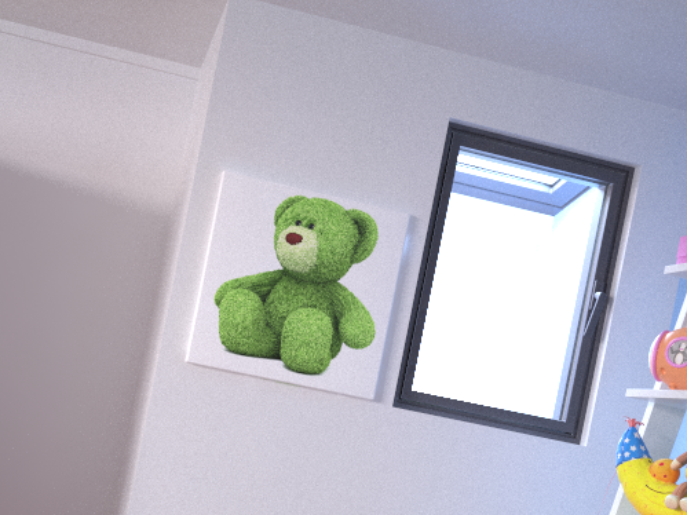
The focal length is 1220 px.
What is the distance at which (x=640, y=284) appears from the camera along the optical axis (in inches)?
120

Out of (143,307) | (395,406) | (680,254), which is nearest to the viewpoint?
(680,254)

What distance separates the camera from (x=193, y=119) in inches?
122

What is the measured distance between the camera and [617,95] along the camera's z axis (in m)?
3.07

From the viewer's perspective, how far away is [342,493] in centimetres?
281

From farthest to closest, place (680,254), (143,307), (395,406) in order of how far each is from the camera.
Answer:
(143,307) > (395,406) > (680,254)

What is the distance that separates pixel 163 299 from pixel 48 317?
342 millimetres

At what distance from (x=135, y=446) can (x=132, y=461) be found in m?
0.04

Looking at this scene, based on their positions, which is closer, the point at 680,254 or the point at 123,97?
the point at 680,254

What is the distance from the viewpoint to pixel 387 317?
286 centimetres

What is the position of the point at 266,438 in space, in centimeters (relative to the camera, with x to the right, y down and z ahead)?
(-18, 41, 277)

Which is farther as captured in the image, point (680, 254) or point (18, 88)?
point (18, 88)

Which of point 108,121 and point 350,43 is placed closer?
point 350,43

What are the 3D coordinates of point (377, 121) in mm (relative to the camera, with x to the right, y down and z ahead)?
(76, -309, 2913)

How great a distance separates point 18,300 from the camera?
3.01m

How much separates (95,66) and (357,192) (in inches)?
30.4

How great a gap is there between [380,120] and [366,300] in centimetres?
42

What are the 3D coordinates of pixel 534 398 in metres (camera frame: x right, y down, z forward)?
(0.47, 0.35, 3.02)

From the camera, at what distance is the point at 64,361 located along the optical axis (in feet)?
9.94

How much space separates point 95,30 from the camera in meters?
3.06

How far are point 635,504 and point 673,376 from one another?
26 centimetres

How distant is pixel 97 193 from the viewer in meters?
3.09

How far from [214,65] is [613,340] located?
115cm
